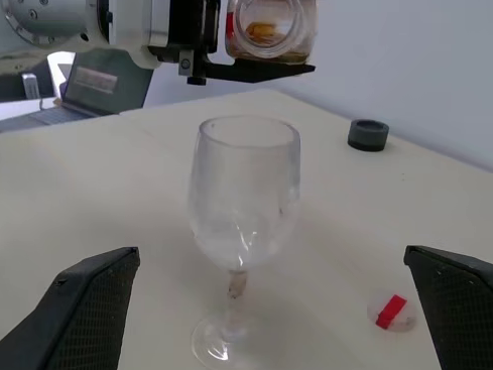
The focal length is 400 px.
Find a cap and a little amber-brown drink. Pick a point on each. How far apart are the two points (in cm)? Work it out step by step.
Cap: pixel (390, 312), depth ≈ 32.8 cm
Little amber-brown drink: pixel (262, 28), depth ≈ 24.0 cm
Offset in the image plane ≈ 22.3 cm
Depth offset = 32.8 - 24.0 = 8.8 cm
Total distance = sqrt(offset in the image plane^2 + depth offset^2) = sqrt(22.3^2 + 8.8^2) = 24.0 cm
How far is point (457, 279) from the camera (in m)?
0.081
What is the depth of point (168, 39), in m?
0.241
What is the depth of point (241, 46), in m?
0.246
